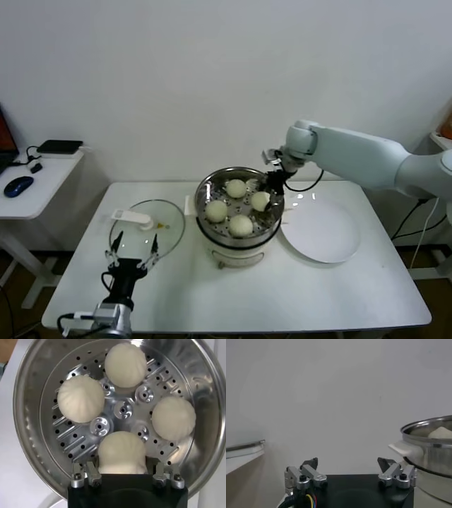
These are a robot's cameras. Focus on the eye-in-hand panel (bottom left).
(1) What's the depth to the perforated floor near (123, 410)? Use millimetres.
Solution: 276 mm
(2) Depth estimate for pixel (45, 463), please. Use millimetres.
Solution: 197 mm
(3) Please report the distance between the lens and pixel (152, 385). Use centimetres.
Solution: 28.5 cm
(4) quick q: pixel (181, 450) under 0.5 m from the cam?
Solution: yes
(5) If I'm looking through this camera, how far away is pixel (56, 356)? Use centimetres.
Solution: 24.8 cm
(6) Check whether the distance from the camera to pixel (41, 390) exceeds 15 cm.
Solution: yes
